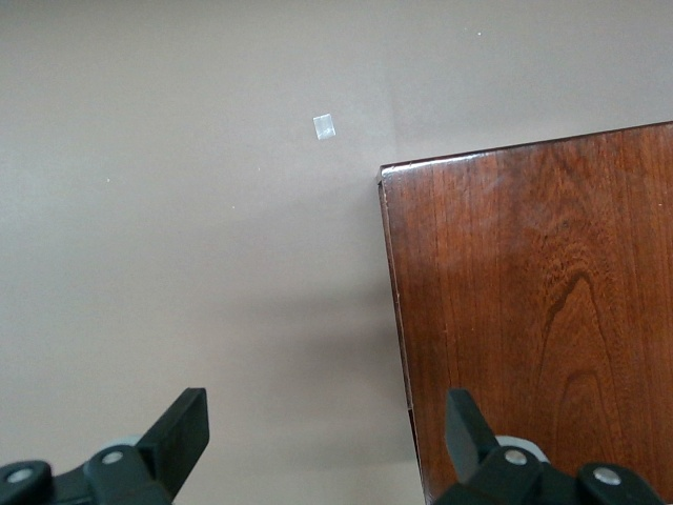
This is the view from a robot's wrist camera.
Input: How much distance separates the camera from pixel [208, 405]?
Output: 604 millimetres.
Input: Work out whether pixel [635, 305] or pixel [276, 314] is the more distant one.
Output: Pixel [276, 314].
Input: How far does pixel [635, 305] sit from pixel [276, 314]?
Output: 417 millimetres.
